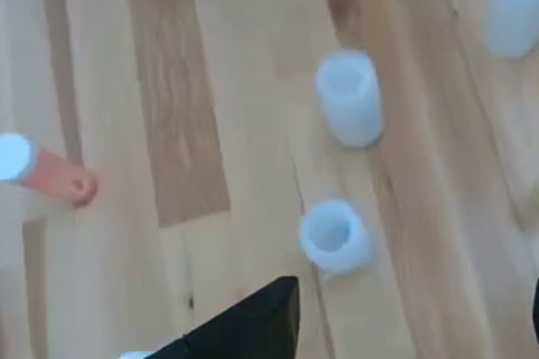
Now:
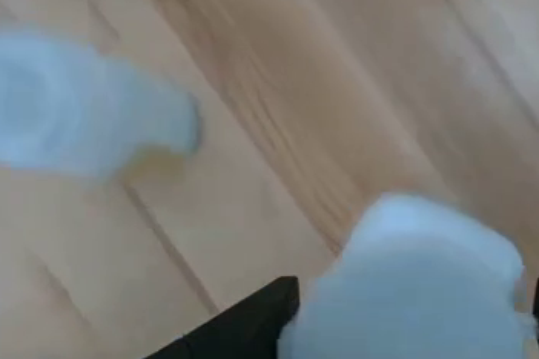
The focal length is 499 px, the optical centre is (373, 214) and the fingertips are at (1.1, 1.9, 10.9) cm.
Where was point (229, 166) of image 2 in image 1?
[380, 288]
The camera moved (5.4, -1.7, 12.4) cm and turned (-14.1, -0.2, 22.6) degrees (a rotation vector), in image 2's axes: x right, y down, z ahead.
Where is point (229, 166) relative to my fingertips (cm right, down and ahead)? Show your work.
In image 1: (380, 288)
Lens distortion: small
Without the rotation = (380, 288) rotated by (14.1, 0.2, -22.6) degrees = (385, 159)
Parallax in x = 385 - 229 = 156 px
Pixels from centre = 385 - 373 = 12 px
Depth = (focal length × move right - pixels from centre × move ahead) / parallax = (499 × 5.4 - 12 × 12.4) / 156 = (2694.6 - 148.8) / 156 = 2545.8 / 156 = 16.3 cm
Right of the camera = (x - centre x) × depth / focal length = (229 - 373) × 16.3 / 499 = -4.7 cm
Down from the camera = (y - centre y) × depth / focal length = (166 - 214) × 16.3 / 499 = -1.6 cm
Offset = (right, down, depth) - fingertips = (-4.7, -1.6, 16.3) - (1.1, 1.9, 10.9) = (-5.8, -3.5, 5.4) cm
Would closing now pinch that exact spot? no
